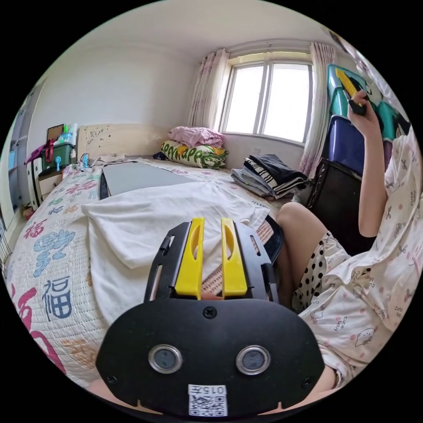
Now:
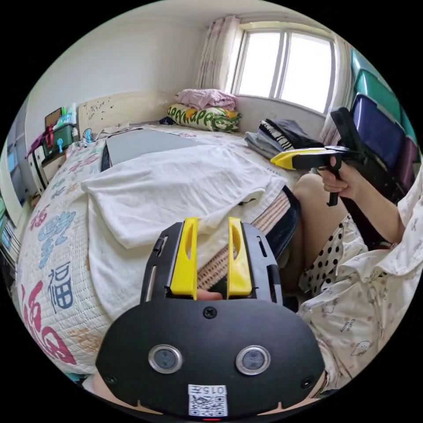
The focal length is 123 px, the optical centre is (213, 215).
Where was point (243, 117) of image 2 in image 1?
[229, 154]
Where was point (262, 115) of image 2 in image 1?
[247, 151]
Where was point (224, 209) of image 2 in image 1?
[215, 238]
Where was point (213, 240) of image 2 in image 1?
[208, 264]
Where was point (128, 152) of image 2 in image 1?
[125, 184]
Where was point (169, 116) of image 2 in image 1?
[162, 152]
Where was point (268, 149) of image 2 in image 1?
[252, 183]
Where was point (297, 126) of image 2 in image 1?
[278, 159]
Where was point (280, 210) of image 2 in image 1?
[264, 237]
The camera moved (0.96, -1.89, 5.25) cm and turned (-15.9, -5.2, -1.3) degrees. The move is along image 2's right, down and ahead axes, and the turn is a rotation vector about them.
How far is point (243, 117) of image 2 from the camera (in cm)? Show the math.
Same point in image 1: (229, 154)
Lens distortion: too large to triangulate
Estimated depth ≈ 174.5 cm
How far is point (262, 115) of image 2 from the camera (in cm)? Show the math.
Same point in image 1: (247, 151)
Lens distortion: too large to triangulate
Estimated depth ≈ 150.5 cm
